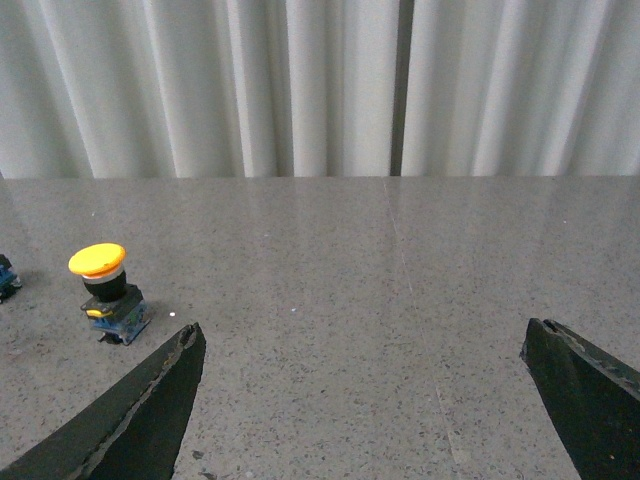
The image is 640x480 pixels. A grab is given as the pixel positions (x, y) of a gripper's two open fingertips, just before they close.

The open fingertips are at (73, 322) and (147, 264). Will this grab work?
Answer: Yes

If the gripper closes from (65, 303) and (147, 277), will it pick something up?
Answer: Yes

